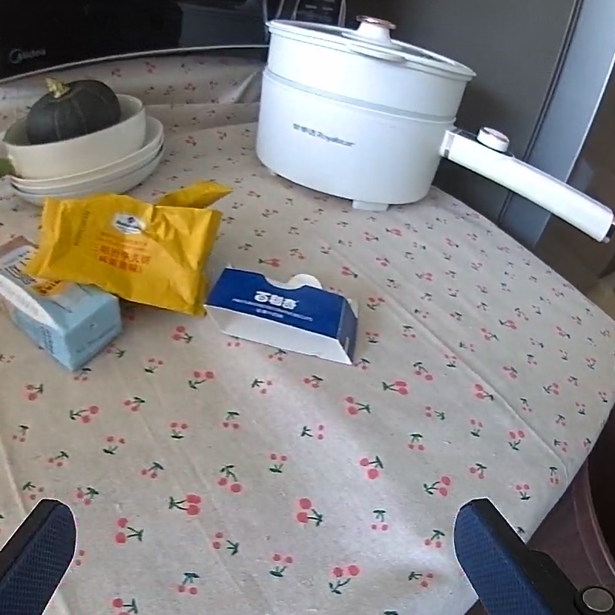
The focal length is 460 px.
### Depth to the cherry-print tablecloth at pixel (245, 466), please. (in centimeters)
25.6 centimeters.

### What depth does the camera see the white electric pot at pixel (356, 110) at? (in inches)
14.8 inches.

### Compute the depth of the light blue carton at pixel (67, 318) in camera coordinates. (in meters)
0.264 meters.

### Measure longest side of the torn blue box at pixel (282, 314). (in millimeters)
105 millimeters.

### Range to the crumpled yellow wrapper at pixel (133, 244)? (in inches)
11.5 inches.

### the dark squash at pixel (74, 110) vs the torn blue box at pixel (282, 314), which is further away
The dark squash.

